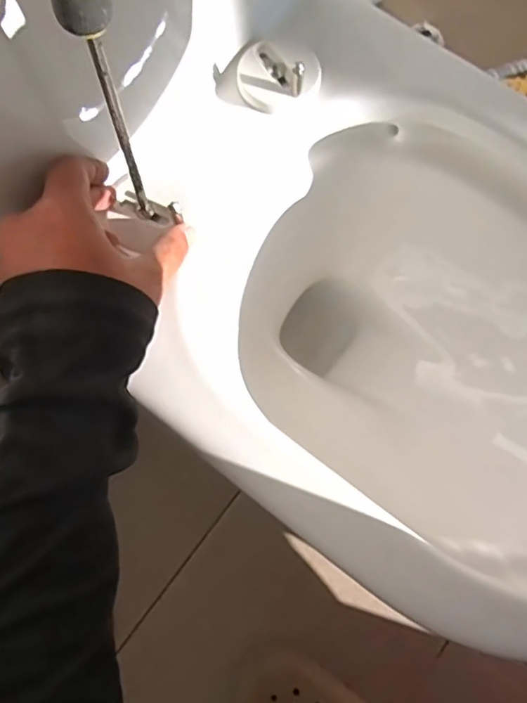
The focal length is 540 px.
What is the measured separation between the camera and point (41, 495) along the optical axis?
0.229 meters

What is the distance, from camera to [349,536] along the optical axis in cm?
31.3

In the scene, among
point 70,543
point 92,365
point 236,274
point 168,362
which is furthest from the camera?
point 236,274

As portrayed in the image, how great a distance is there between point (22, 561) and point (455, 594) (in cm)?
22.5

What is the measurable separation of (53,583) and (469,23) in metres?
0.992

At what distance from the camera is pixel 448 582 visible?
11.94 inches

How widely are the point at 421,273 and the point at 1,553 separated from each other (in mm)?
415

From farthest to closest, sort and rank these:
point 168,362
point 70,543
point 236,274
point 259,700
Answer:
1. point 259,700
2. point 236,274
3. point 168,362
4. point 70,543

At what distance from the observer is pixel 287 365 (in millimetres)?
514

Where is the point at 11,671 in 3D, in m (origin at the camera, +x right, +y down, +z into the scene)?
(-0.099, 0.125, 0.213)

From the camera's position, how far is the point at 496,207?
1.448ft

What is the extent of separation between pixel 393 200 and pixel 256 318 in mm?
162

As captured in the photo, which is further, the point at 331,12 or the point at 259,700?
the point at 259,700

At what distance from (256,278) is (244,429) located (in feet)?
0.673

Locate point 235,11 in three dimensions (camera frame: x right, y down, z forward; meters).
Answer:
(-0.019, -0.224, 0.359)

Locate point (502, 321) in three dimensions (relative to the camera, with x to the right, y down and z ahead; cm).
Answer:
(21.4, -2.7, 48.6)

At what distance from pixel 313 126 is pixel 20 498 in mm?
325

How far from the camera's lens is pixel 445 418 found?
0.497 metres

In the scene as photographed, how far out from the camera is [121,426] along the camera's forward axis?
0.261 metres

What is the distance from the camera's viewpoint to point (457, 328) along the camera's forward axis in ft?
1.685

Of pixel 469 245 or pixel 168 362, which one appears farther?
pixel 469 245

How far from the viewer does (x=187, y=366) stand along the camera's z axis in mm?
338

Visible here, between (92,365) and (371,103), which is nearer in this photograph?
(92,365)
